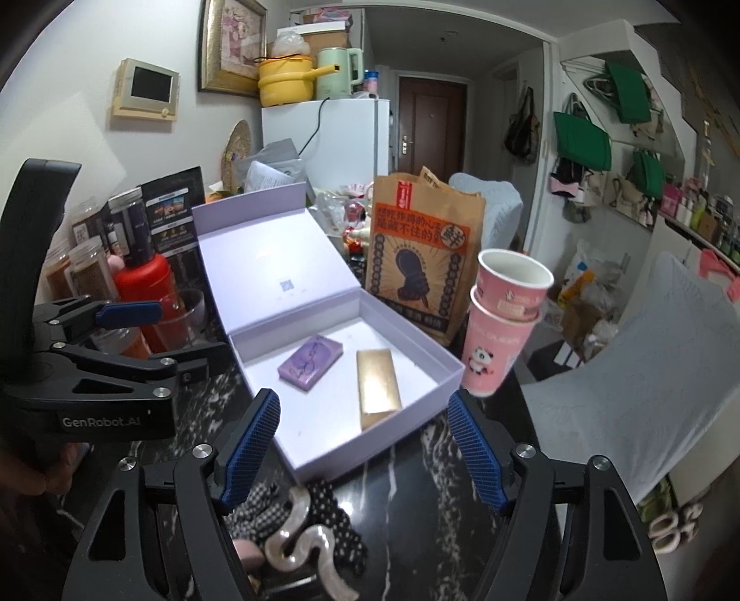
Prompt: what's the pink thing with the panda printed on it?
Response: It's a paper cup, stacked with another one.

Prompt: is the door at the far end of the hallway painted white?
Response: No, the door at the end of the hallway is brown.

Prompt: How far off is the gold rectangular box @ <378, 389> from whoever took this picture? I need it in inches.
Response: The gold rectangular box @ <378, 389> appears at a camera distance of 12.0 in.

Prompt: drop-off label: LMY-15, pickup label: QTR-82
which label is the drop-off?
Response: LMY-15

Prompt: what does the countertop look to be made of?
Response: black marble or similar stone

